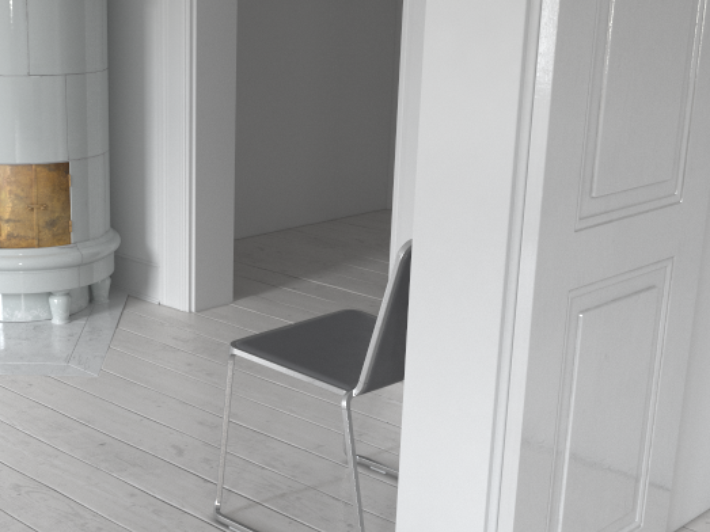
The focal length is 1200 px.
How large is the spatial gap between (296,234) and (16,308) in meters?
1.99

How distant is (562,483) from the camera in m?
2.46

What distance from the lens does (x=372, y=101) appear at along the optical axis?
6646 millimetres

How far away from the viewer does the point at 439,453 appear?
95.6 inches

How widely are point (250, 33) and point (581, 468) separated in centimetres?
381

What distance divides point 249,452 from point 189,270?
1.44 m

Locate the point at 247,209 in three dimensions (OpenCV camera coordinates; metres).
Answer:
(-0.54, -0.28, 6.06)

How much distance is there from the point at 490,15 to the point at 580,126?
0.84 ft

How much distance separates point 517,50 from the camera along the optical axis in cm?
217

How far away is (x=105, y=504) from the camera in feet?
9.98

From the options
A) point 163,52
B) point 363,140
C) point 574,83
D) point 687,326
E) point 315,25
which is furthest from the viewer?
point 363,140

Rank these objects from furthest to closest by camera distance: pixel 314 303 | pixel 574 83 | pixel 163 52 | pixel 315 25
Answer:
pixel 315 25 → pixel 314 303 → pixel 163 52 → pixel 574 83

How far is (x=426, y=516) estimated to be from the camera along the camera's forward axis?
248 centimetres

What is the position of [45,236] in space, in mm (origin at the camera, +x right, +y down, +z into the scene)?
(-1148, -111, 4390)

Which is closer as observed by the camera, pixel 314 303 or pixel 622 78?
pixel 622 78

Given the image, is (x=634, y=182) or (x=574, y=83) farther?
(x=634, y=182)

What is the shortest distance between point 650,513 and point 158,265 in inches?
101

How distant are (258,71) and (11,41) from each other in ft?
6.27

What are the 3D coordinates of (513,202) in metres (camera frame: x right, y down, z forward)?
(0.29, -0.11, 2.24)

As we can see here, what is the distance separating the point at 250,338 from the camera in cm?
296

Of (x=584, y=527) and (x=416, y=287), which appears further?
(x=584, y=527)

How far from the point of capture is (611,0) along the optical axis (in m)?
2.23

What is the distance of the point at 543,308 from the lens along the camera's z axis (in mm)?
2250
